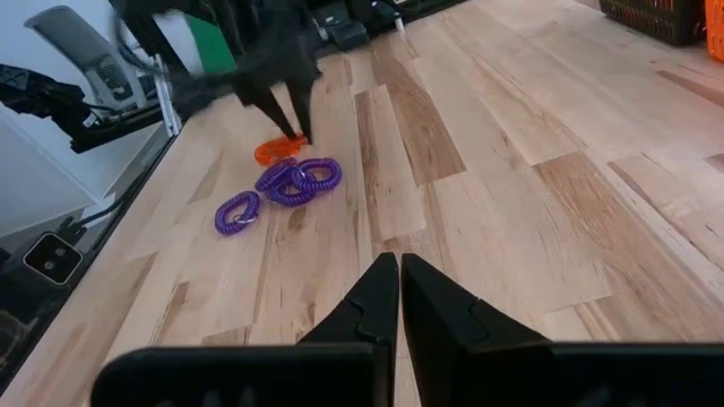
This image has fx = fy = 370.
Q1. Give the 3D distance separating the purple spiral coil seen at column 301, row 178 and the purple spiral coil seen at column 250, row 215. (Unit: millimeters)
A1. 61 millimetres.

